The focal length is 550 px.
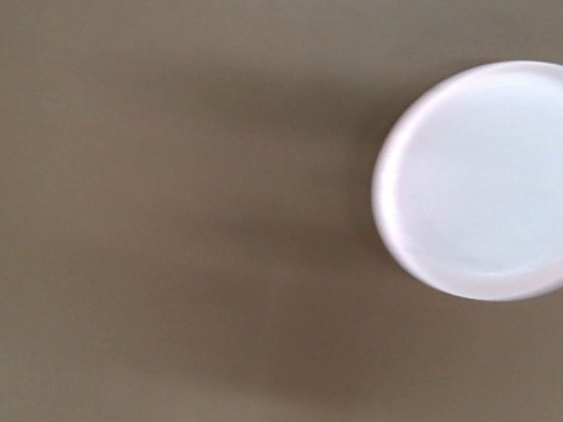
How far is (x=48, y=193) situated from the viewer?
46.7 centimetres

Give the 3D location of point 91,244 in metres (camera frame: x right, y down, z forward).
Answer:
(-0.168, 0.030, 0.480)

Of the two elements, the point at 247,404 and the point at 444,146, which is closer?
the point at 444,146

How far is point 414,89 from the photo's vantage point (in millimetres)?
413

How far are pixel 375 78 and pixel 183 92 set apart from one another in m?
0.145

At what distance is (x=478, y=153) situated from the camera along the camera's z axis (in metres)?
0.422

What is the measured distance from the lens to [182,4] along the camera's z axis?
1.336 feet

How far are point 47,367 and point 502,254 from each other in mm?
438

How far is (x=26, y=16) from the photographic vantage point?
420 millimetres

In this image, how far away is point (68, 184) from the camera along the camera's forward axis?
46.3 centimetres

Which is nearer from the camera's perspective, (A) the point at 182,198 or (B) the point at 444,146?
(B) the point at 444,146

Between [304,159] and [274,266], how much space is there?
0.098m

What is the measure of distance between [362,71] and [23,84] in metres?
0.266

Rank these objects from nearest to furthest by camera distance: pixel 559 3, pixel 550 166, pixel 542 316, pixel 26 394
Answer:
1. pixel 559 3
2. pixel 550 166
3. pixel 542 316
4. pixel 26 394

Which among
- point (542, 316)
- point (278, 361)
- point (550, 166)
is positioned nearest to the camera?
point (550, 166)

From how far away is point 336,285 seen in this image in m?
0.472

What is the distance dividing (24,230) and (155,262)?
12.1 cm

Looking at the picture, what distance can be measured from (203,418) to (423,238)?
281mm

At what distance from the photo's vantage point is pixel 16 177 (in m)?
0.465

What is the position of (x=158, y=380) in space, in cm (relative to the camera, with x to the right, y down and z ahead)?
(-12.1, 16.6, 52.3)

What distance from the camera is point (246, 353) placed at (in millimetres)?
504

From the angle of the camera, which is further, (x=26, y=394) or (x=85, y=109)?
(x=26, y=394)

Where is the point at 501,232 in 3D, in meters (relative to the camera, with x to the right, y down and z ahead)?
(0.175, 0.018, 0.441)
